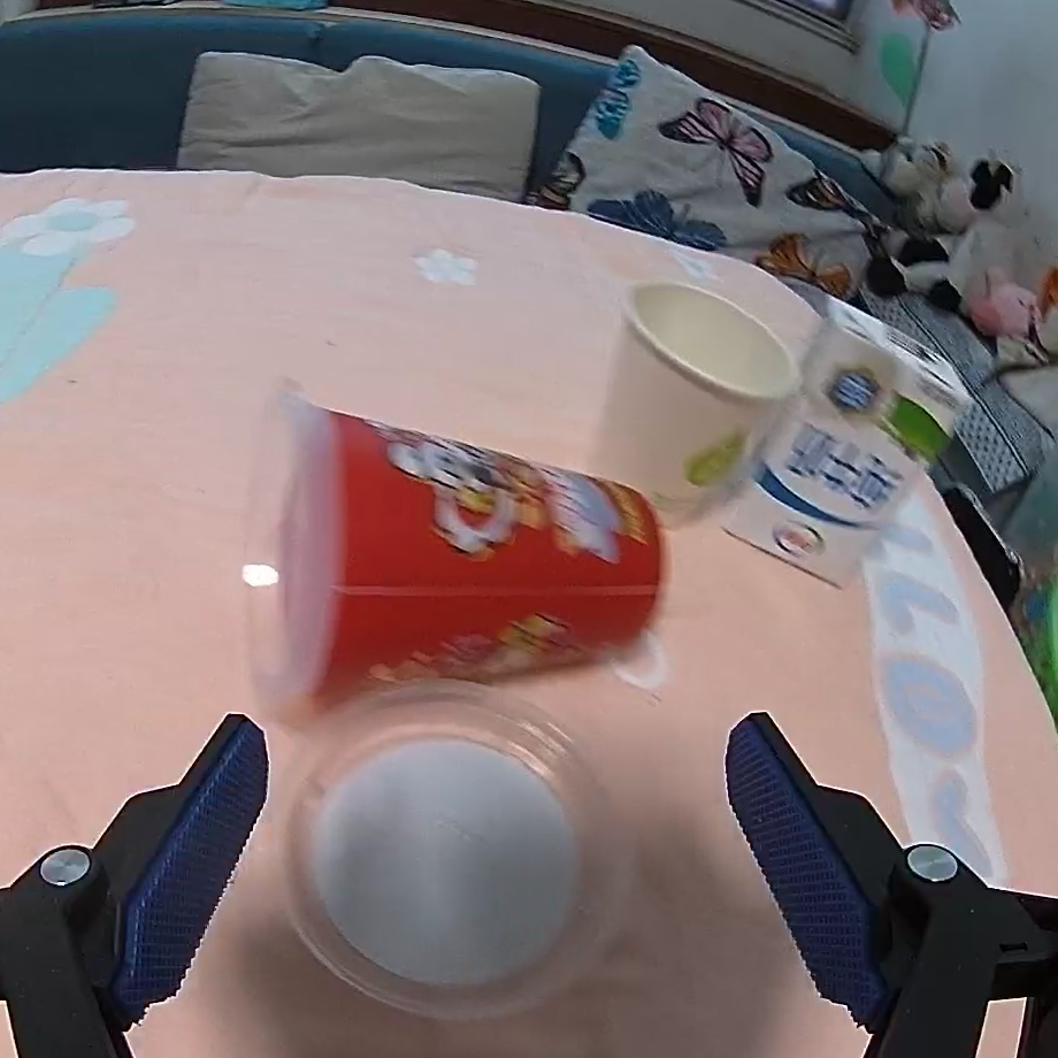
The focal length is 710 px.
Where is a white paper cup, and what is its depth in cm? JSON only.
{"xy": [700, 385], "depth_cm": 23.2}
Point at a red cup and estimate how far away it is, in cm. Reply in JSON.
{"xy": [407, 551], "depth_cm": 16.2}
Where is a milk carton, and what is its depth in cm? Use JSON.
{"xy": [880, 406], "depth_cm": 24.1}
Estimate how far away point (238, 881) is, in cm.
16.4
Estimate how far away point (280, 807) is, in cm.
18.1
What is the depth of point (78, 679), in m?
0.190
